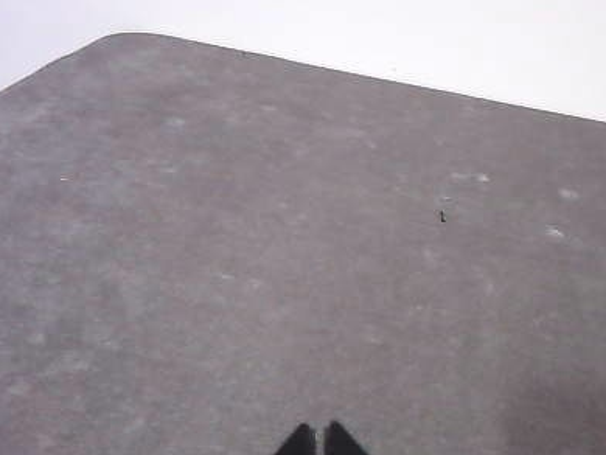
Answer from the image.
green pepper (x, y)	Not in frame.
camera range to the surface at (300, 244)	427 mm.
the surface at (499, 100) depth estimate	729 mm.
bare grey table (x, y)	(202, 289)
